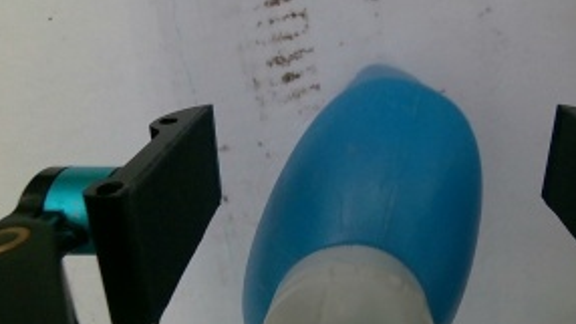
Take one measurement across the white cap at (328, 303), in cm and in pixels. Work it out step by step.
Actual span ~ 2.8 cm
Opposite edges: (272, 303), (425, 303)
Span in pixels = 425 - 272 = 153 px
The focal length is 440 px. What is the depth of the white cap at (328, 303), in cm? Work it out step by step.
Distance from the camera = focal length * actual span / span in pixels = 440 * 2.8 / 153 = 8.1 cm
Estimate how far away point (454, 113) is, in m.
0.11
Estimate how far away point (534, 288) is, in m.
0.27
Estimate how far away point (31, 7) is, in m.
0.26
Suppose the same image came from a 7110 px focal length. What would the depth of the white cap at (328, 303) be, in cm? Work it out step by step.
Distance from the camera = focal length * actual span / span in pixels = 7110 * 2.8 / 153 = 130.1 cm
